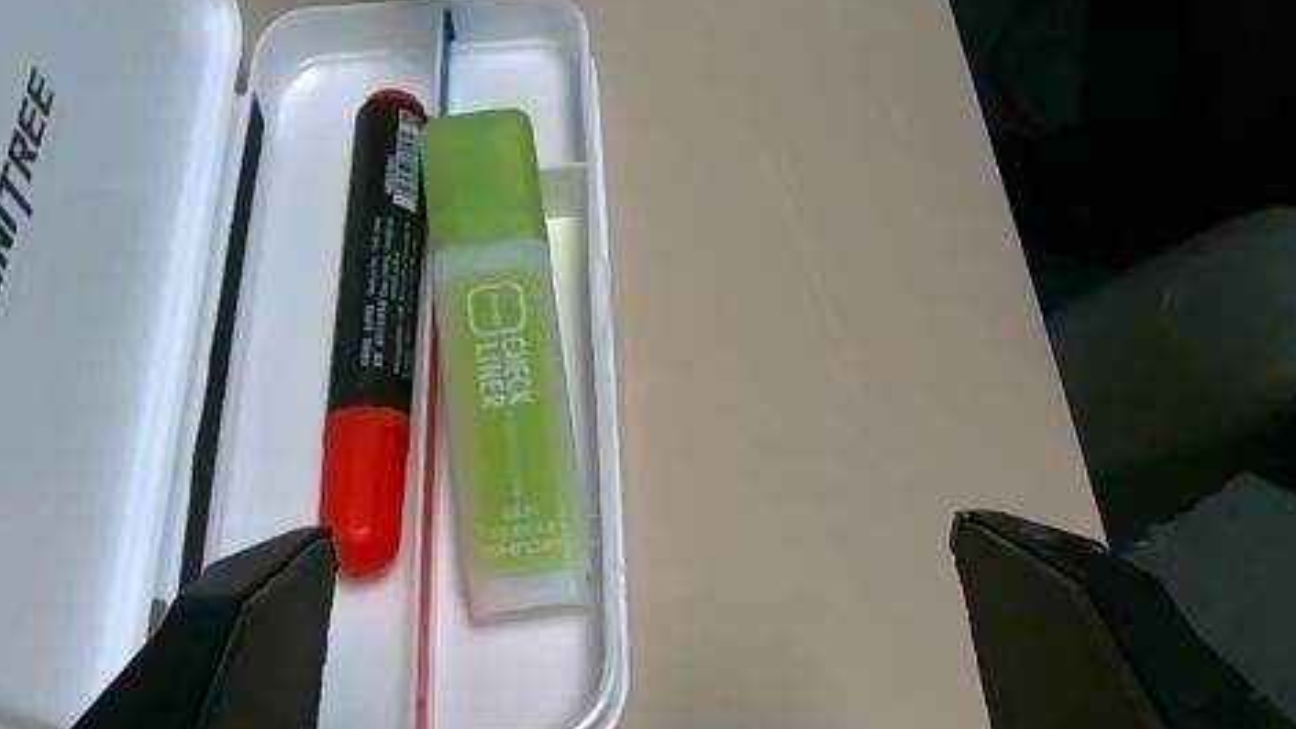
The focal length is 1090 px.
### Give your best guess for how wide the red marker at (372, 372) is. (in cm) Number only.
1.7

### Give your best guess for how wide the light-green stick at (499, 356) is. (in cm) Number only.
2.6

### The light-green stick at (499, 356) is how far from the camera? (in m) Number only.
0.226

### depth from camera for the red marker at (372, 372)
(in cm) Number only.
22.8

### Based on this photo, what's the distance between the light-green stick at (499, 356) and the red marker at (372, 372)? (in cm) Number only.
2.7

